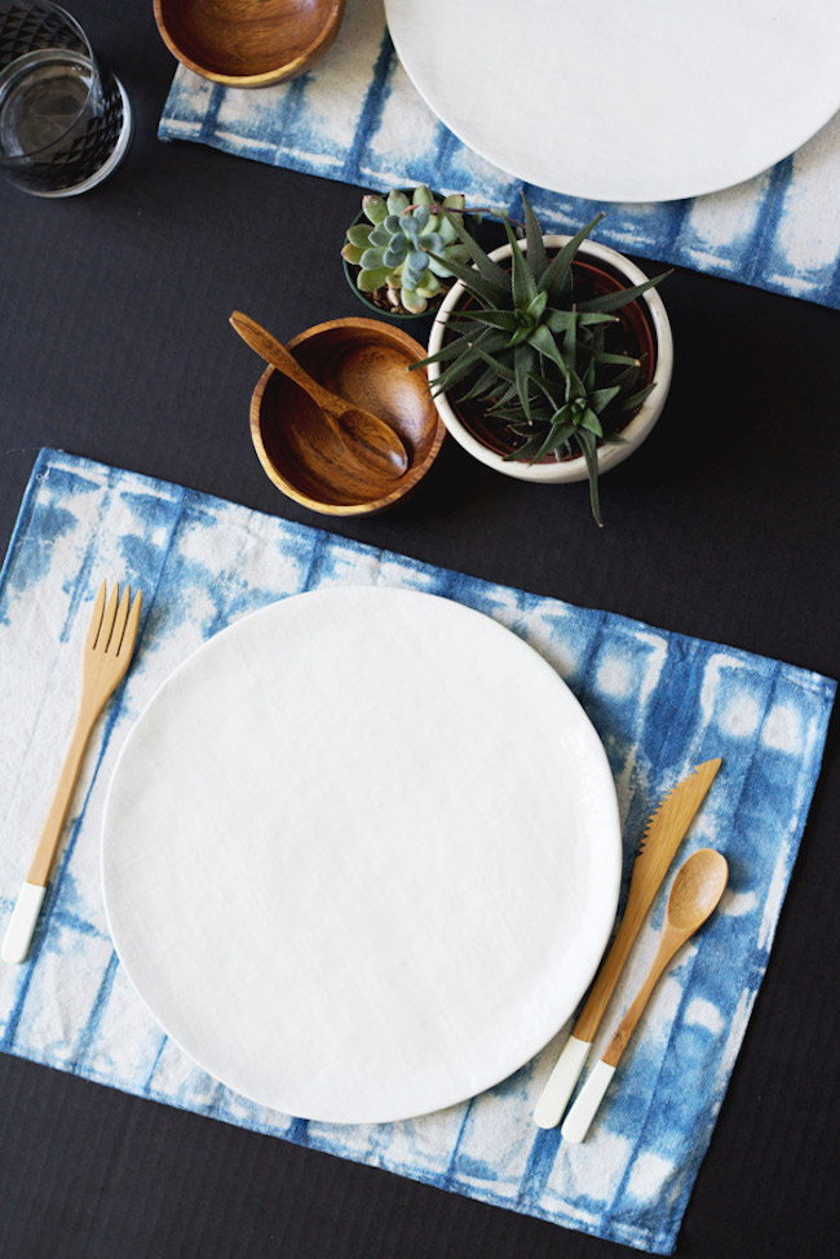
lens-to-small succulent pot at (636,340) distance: 0.81 meters
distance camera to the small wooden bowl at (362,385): 0.86 meters
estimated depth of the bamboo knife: 0.83 meters
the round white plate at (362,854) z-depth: 0.84 meters
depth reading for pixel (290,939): 0.84 meters
